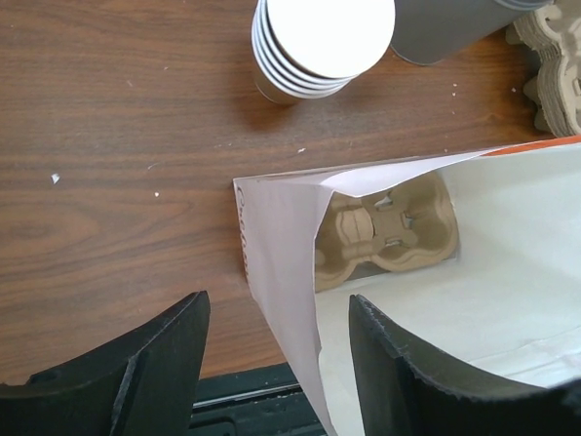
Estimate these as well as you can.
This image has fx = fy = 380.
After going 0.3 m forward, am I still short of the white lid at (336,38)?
no
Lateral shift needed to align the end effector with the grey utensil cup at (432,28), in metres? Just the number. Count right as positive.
0.135
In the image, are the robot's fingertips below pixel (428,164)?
yes
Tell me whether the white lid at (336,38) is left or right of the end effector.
right
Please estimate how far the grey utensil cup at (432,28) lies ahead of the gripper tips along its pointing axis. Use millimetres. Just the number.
297
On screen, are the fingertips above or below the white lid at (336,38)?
below
